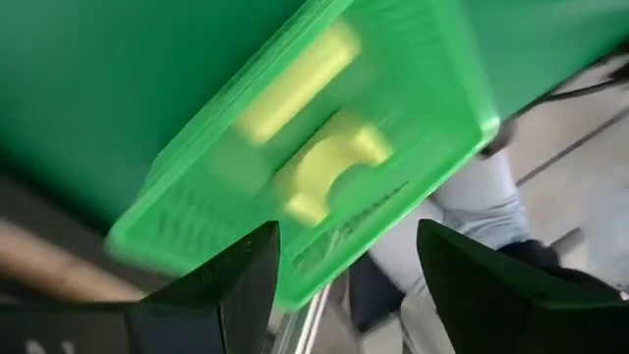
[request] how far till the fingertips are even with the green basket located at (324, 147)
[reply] 3.0 inches
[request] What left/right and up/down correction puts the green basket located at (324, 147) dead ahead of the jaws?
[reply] left: 0.2 inches, up: 0.5 inches
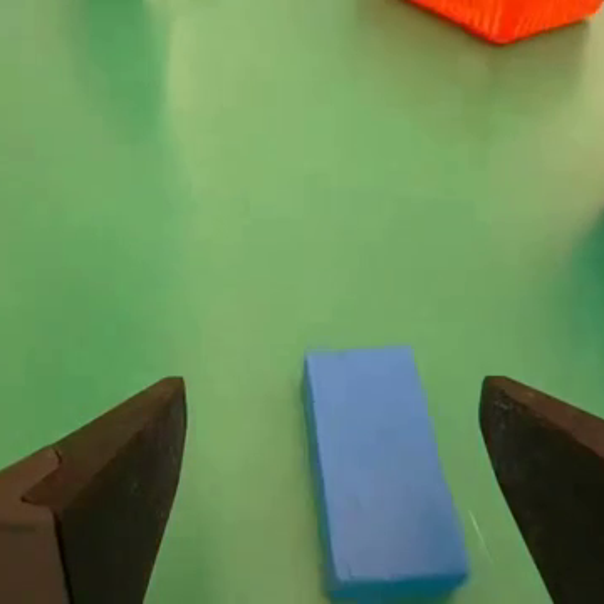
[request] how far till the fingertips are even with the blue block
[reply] 0.4 inches
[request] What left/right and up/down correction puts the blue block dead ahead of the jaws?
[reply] right: 0.5 inches, down: 1.0 inches
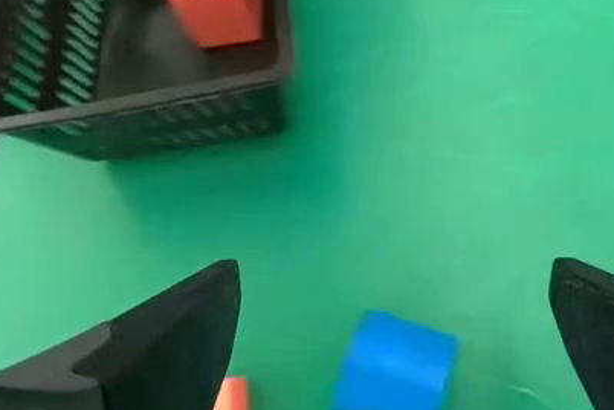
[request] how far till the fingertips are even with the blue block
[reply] 0.7 inches
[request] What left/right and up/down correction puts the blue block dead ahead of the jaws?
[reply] right: 0.1 inches, down: 1.7 inches
